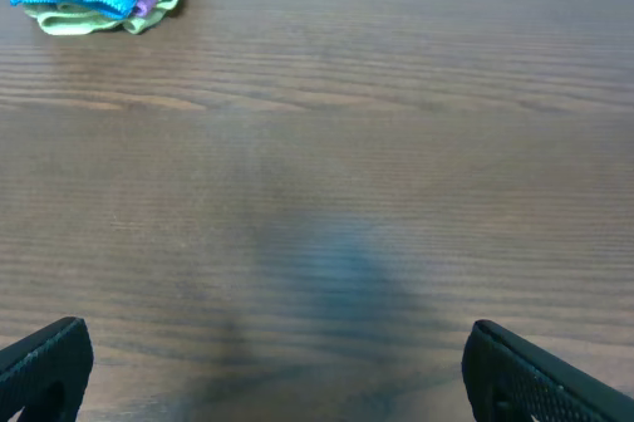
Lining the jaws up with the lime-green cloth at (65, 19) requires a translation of 6.9 in left and 2.2 in up.
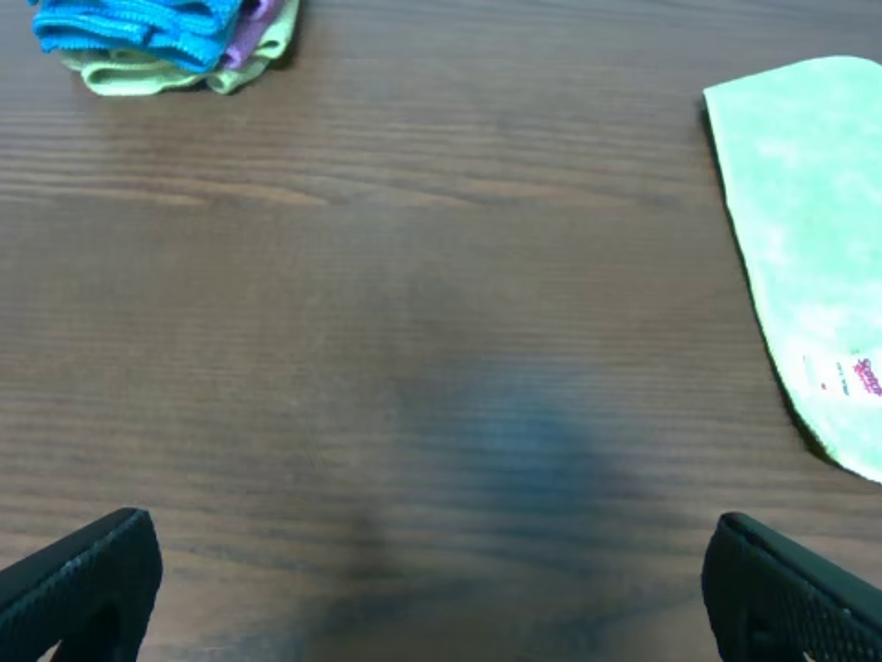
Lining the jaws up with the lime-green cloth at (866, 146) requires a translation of 10.0 in right and 0.7 in up.
